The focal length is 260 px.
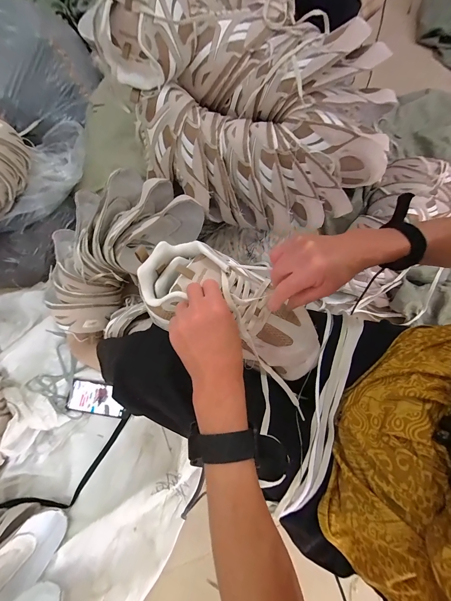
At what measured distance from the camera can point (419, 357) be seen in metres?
0.325

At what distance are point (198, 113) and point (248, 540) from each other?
621 millimetres

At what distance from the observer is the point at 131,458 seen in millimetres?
634

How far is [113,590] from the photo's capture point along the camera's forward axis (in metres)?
0.551

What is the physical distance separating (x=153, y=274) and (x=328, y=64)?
1.605ft

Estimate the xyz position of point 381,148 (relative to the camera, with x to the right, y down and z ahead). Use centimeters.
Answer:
(28.6, -27.8, 46.9)

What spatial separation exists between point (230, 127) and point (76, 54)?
2.741 ft

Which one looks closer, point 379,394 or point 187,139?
point 379,394

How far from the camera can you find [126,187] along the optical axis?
59.8 centimetres

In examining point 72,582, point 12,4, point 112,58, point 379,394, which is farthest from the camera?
point 12,4

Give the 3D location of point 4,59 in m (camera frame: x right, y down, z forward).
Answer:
(-0.692, -0.757, 0.805)

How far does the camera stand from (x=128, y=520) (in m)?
0.569

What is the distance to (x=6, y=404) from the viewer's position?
620mm

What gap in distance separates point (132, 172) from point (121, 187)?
41mm

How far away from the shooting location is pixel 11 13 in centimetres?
86.0

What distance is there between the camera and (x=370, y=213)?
0.739 metres

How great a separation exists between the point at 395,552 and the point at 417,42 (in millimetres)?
1689

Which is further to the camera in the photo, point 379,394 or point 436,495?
point 379,394

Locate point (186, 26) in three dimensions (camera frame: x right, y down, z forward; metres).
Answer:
(-0.066, -0.465, 0.435)

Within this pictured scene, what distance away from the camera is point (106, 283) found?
2.124 ft

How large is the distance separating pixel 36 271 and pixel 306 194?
0.773 meters

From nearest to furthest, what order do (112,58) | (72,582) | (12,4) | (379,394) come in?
(379,394)
(112,58)
(72,582)
(12,4)

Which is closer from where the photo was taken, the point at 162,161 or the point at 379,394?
the point at 379,394
